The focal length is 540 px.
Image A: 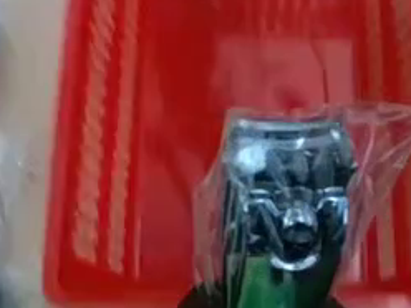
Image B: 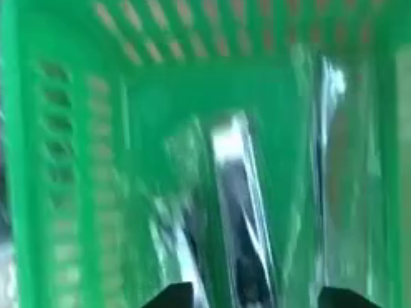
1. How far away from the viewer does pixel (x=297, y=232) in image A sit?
Looks like 65 mm.
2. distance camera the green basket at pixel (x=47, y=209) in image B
Close to 138 mm.
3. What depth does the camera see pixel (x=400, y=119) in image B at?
Approximately 163 mm.
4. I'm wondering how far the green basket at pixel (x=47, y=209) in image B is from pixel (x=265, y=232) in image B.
roughly 68 mm
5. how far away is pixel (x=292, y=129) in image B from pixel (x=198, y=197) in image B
approx 37 mm
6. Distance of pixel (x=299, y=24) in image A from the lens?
I'd say 226 mm.
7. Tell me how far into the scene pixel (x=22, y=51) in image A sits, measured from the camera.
I'd estimate 233 mm.
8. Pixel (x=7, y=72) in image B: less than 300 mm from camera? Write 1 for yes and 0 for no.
1
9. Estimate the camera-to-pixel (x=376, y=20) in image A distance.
Close to 214 mm.
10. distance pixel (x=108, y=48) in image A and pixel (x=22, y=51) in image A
Approximately 67 mm.
